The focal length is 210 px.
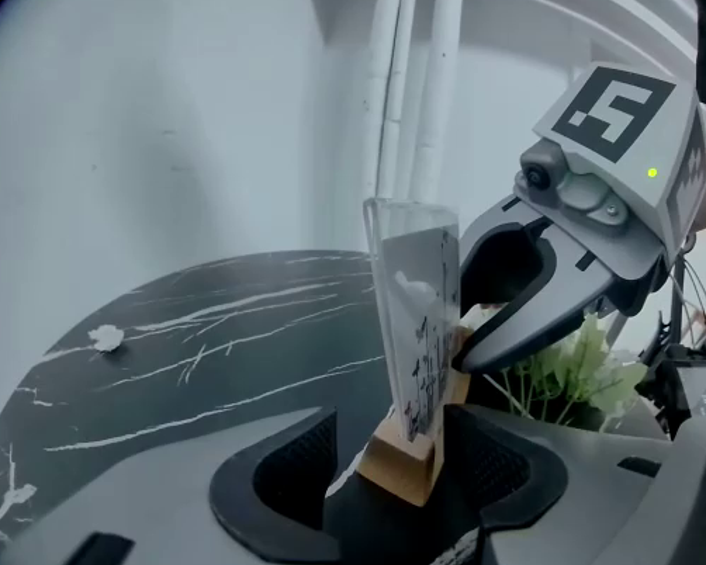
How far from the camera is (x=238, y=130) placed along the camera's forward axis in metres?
0.487

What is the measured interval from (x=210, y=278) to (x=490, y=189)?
93.5cm

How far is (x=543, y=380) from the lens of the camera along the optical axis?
128mm

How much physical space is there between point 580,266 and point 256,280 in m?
0.401

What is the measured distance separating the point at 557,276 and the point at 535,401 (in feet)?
0.412

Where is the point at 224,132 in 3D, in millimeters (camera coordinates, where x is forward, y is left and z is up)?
(452, 329, 374)

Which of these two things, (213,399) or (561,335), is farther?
(213,399)

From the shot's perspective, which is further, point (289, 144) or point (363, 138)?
point (289, 144)

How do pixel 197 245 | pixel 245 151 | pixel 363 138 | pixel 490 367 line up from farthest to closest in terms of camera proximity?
pixel 363 138 > pixel 245 151 > pixel 197 245 > pixel 490 367

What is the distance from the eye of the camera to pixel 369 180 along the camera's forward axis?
0.641 meters

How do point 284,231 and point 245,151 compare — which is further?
point 284,231

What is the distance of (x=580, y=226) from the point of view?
0.075 metres

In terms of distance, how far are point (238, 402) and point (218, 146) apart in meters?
0.577

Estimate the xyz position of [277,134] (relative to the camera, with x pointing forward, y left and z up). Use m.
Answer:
(0.624, 0.255, 0.482)

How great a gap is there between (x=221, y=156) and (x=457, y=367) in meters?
0.646

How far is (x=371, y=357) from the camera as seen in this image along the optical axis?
194 mm

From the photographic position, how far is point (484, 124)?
2.044ft

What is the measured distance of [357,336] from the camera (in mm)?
224

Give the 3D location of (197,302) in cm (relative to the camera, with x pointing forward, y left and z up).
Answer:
(28.4, 22.8, -2.5)

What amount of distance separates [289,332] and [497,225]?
222 mm

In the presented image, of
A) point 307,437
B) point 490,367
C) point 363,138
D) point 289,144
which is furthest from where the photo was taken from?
point 289,144

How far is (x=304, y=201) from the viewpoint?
853 millimetres

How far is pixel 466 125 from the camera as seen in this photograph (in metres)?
0.648
